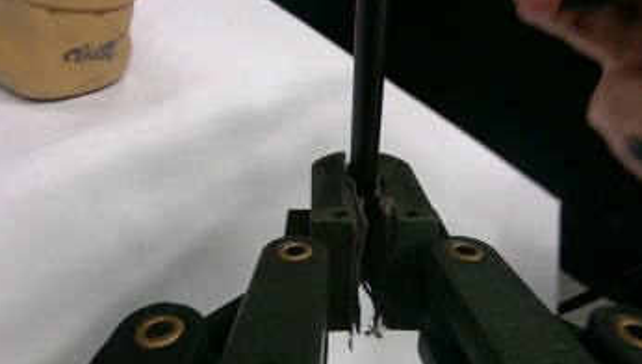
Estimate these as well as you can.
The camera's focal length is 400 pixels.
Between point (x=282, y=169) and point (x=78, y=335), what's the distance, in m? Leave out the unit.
0.156
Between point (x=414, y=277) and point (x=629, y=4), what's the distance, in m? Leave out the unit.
0.132
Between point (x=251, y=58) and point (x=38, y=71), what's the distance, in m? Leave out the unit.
0.184
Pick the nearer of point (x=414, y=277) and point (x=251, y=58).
point (x=414, y=277)
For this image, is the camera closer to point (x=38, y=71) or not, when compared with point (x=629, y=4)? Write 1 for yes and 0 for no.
0
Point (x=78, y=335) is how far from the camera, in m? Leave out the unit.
0.163
